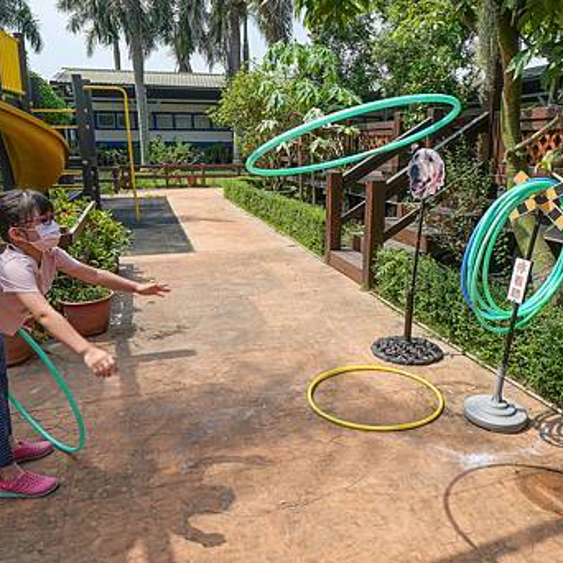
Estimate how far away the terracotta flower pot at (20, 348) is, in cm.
478.9
